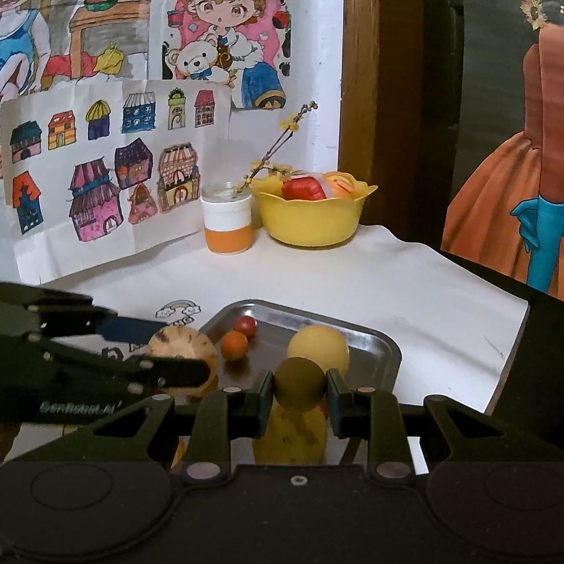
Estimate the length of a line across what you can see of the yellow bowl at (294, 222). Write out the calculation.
Real size: about 16.5 cm
Edges: (260, 213), (362, 207)
Size in pixels = sqrt((362 - 260)^2 + (213 - 207)^2) = 102 px
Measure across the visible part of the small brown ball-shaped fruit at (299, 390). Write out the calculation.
Real size: about 2.4 cm
Edges: (299, 357), (299, 412)
Size in pixels = 412 - 357 = 55 px
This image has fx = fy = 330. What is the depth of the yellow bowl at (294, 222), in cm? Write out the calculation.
Depth = focal length * real size / size in pixels = 330 * 16.5 / 102 = 53.4 cm
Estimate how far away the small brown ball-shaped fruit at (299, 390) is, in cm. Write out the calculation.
Depth = focal length * real size / size in pixels = 330 * 2.4 / 55 = 14.4 cm
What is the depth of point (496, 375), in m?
0.284
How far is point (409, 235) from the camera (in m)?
0.815
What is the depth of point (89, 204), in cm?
36.5
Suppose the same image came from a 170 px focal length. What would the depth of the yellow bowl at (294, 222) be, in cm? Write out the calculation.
Depth = focal length * real size / size in pixels = 170 * 16.5 / 102 = 27.5 cm
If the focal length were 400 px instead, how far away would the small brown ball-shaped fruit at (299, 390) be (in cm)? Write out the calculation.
Depth = focal length * real size / size in pixels = 400 * 2.4 / 55 = 17.5 cm
